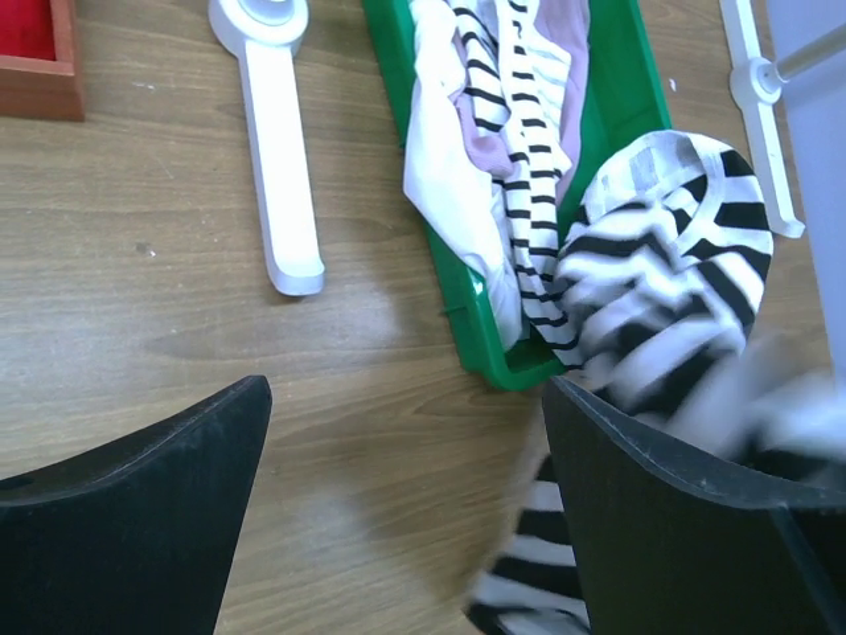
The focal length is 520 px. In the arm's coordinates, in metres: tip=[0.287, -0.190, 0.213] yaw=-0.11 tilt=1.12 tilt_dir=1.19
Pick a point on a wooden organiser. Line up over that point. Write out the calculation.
Wooden organiser: at (42, 72)
Spot straight below the gripper: (264, 403)
Gap right in the picture ~ -0.122 m
Gap up in the picture ~ 0.155 m
Picture right, in the arm's axes = (cos(yaw), sin(yaw)) = (cos(-0.11), sin(-0.11)) = (0.994, -0.110)
Picture up, in the arm's axes = (-sin(yaw), cos(yaw)) = (0.110, 0.994)
Move = gap right * picture right + gap up * picture up = -0.122 * (0.994, -0.110) + 0.155 * (0.110, 0.994) = (-0.104, 0.167) m
Goal = tip + move = (0.287, -0.190) + (-0.104, 0.167) = (0.183, -0.023) m
Distance to move = sqrt((-0.104)**2 + 0.167**2) = 0.197 m
Already lined up (within 0.02 m)? 0.197 >= 0.02, so no
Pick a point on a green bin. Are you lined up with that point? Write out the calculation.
Green bin: at (624, 102)
Spot straight below the gripper: (264, 403)
Gap right in the picture ~ 0.295 m
Gap up in the picture ~ 0.269 m
Picture right, in the arm's axes = (cos(yaw), sin(yaw)) = (cos(-0.11), sin(-0.11)) = (0.994, -0.110)
Picture up, in the arm's axes = (-sin(yaw), cos(yaw)) = (0.110, 0.994)
Move = gap right * picture right + gap up * picture up = 0.295 * (0.994, -0.110) + 0.269 * (0.110, 0.994) = (0.323, 0.235) m
Goal = tip + move = (0.287, -0.190) + (0.323, 0.235) = (0.610, 0.045) m
Distance to move = sqrt(0.323**2 + 0.235**2) = 0.399 m
Lined up (within 0.02 m)? 0.399 >= 0.02, so no
